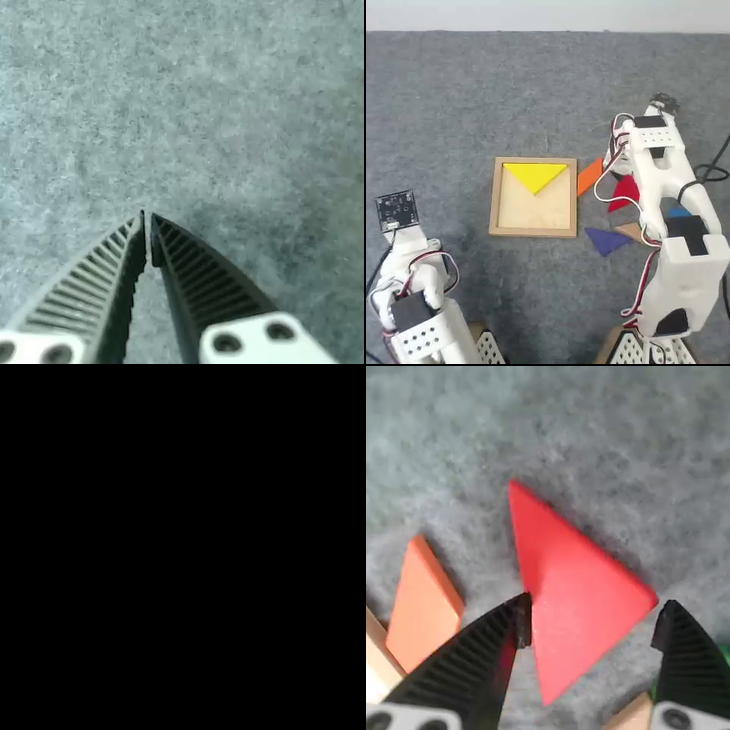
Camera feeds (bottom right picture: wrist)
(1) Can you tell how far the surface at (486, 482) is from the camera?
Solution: 12.2 centimeters.
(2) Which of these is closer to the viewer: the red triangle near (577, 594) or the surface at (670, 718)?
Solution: The surface at (670, 718).
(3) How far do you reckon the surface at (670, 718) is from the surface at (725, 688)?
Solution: 2.0 centimeters.
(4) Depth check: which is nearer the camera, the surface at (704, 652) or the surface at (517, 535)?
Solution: The surface at (704, 652).
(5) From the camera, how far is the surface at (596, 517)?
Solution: 12.3 centimeters.
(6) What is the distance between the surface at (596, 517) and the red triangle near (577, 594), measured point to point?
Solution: 2.9 centimeters.
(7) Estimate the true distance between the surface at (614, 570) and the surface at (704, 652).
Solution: 3.8 centimeters.
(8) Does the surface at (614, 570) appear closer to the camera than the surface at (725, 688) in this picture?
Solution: No.
